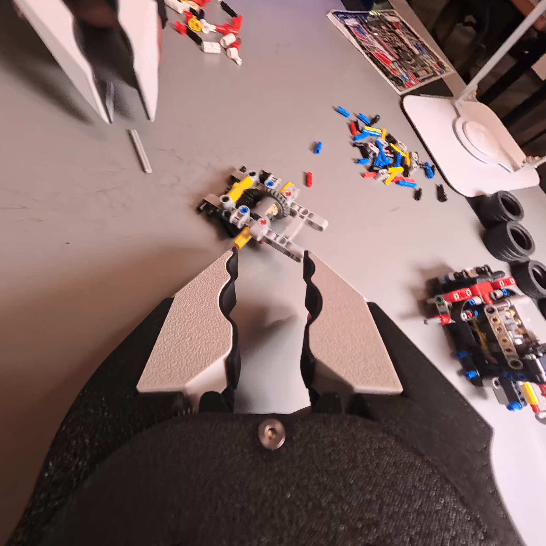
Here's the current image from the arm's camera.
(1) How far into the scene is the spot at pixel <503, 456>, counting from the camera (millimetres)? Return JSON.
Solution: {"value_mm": 179}
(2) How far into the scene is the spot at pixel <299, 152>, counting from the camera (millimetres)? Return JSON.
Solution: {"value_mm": 227}
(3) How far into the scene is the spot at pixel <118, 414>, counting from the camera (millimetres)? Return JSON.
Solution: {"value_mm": 56}
